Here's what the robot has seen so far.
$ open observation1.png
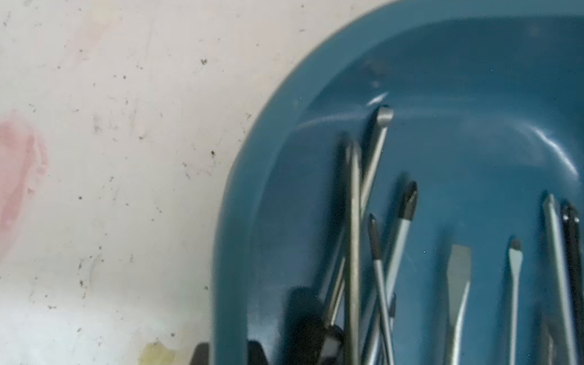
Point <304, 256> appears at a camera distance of 0.144 meters.
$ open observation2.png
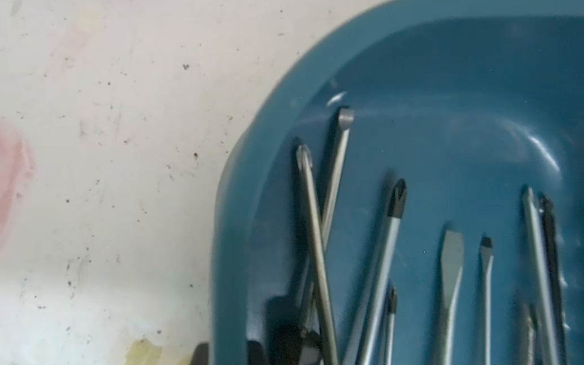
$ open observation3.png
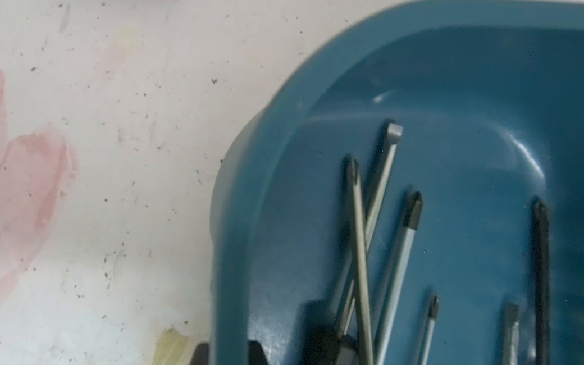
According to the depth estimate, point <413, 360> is 0.164 meters from the camera.
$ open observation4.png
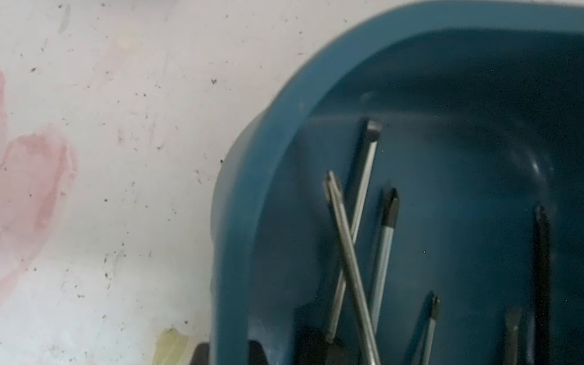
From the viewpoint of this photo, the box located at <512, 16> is 0.082 meters away.
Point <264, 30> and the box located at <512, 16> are 0.113 meters apart.
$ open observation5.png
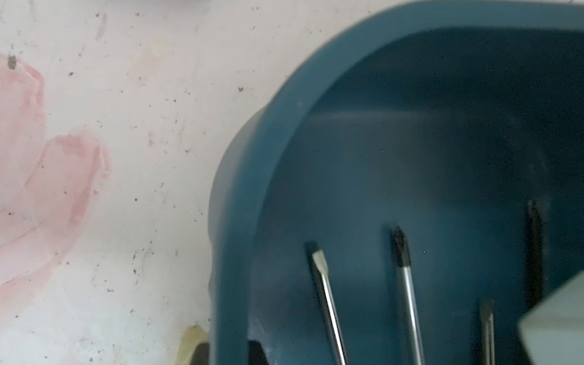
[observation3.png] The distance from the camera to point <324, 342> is 0.141 meters.
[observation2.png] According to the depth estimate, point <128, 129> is 0.143 meters from the camera.
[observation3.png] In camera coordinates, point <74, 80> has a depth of 0.150 meters.
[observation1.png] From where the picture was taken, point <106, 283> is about 0.135 meters away.
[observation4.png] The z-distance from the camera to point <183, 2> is 0.164 meters.
